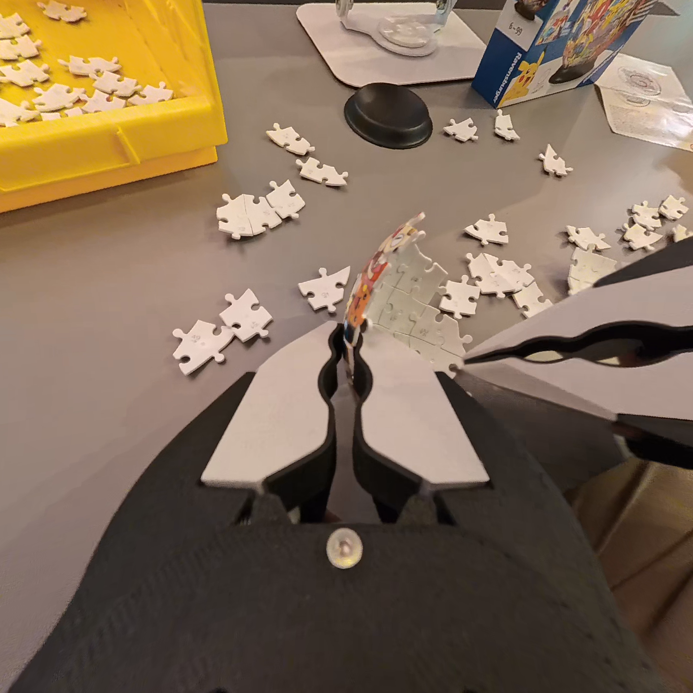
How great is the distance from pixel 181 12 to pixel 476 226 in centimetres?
24.6

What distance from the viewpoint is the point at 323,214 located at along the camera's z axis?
0.236 meters

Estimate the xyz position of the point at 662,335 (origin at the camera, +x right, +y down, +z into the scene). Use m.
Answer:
(0.125, -0.004, 0.115)

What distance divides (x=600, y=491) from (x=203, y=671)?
1.040 feet

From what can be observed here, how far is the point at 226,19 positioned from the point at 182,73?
189 mm

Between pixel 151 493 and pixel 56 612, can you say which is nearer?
pixel 151 493

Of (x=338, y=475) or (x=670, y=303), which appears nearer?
(x=670, y=303)

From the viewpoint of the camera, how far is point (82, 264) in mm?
191

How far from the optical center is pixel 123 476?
15.0 cm

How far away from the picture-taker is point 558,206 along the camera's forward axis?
0.918 ft

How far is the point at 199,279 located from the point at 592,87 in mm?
547

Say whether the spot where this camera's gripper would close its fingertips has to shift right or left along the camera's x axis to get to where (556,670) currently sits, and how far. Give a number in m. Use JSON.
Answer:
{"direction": "right", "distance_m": 0.027}

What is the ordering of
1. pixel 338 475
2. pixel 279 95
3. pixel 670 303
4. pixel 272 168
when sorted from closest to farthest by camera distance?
pixel 670 303
pixel 338 475
pixel 272 168
pixel 279 95

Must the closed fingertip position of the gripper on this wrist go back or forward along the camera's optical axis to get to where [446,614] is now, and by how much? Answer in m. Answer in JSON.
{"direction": "back", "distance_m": 0.101}

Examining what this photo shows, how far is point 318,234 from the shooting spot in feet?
0.747

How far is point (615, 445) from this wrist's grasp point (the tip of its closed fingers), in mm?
201

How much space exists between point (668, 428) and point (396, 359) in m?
0.097

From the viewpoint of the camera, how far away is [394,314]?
0.180m

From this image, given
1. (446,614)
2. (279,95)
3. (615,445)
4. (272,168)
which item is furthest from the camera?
(279,95)

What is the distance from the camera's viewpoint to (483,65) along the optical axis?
0.319 m

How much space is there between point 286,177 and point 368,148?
0.289 ft

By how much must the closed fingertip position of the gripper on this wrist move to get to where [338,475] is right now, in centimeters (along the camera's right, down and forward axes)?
(-0.5, 8.3, 2.1)

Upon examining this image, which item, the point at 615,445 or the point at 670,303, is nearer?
the point at 670,303

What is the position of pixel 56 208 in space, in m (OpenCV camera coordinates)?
(-0.203, -0.097, 0.204)

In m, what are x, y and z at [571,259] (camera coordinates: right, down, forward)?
(0.198, -0.077, 0.255)

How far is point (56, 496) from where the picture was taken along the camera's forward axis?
0.143 meters

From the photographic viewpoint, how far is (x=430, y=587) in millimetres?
45
